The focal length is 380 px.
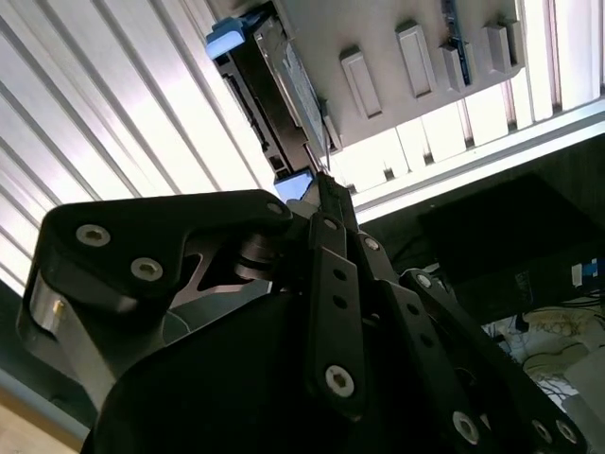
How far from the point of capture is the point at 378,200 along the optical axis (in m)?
0.388

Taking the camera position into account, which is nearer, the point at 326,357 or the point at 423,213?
the point at 326,357

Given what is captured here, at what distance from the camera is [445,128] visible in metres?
0.344

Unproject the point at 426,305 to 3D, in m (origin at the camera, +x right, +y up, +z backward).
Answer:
(0.036, -0.023, -0.107)

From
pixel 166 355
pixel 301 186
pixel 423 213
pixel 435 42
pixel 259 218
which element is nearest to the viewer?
pixel 166 355

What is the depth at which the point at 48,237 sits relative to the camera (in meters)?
0.072

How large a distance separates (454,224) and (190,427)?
1.320m

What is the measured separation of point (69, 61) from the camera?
309 millimetres

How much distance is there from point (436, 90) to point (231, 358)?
301 millimetres

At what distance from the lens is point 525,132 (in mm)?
346

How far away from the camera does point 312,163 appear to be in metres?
0.194

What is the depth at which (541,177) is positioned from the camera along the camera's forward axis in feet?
3.992

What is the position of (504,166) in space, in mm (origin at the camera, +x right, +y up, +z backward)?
(199, 57, -364)

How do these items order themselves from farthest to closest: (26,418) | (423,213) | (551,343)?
(551,343) > (423,213) > (26,418)

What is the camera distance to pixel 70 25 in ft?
0.965

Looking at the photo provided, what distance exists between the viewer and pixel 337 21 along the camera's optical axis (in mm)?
287

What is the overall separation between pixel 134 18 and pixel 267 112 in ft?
0.637

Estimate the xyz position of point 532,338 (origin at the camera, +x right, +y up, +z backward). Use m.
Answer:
(1.022, -0.501, -1.637)

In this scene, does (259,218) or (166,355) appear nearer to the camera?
(166,355)

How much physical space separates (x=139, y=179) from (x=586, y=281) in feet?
4.030

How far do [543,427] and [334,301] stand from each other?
0.050 meters

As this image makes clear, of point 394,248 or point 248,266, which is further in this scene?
point 394,248
